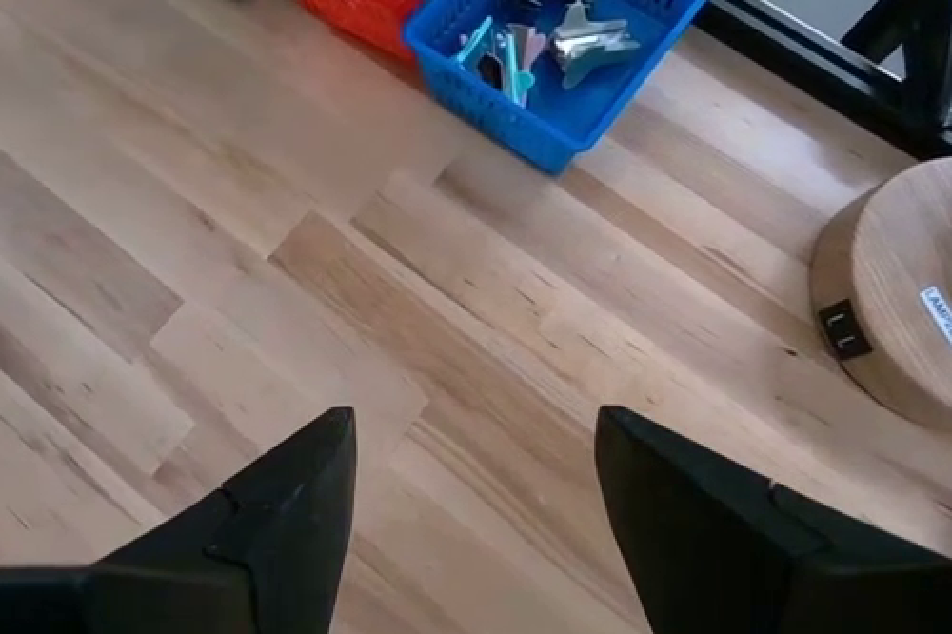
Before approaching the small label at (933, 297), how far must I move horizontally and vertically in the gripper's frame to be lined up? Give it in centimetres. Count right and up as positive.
23.5, -3.7

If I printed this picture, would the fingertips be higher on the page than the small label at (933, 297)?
no

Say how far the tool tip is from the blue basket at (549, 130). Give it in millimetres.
221

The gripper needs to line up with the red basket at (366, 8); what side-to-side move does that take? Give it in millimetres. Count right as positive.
-42

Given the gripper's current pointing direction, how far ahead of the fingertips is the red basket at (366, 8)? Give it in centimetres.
25.9

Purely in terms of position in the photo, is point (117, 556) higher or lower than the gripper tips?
lower

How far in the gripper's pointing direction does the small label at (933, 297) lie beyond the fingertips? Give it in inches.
7.4

